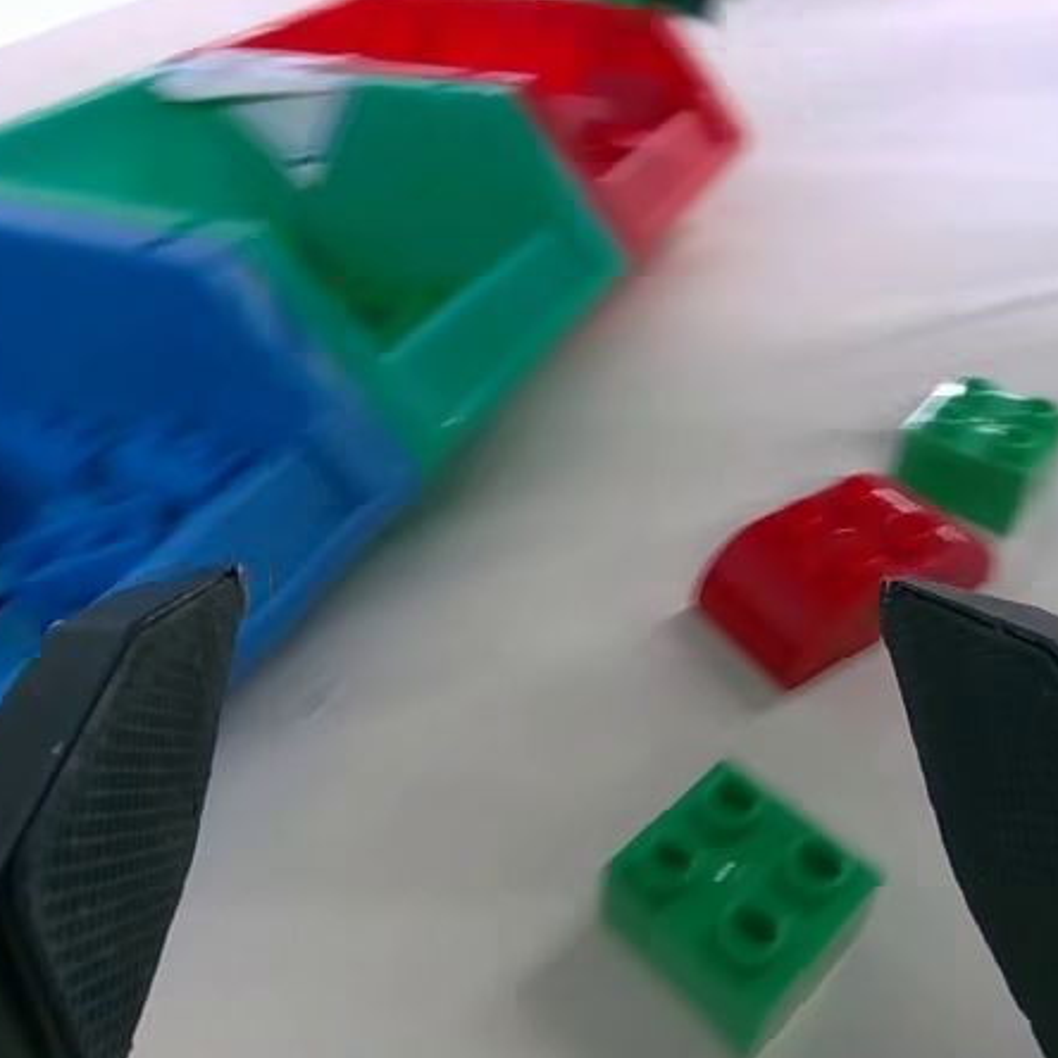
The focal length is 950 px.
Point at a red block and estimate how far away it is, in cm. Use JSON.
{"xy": [792, 589], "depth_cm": 19.9}
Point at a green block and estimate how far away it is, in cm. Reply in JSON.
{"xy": [732, 894], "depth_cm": 14.6}
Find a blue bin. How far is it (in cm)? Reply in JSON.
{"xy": [13, 411], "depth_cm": 26.1}
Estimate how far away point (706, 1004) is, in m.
0.146
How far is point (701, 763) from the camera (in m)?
0.192
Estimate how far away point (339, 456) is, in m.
0.200
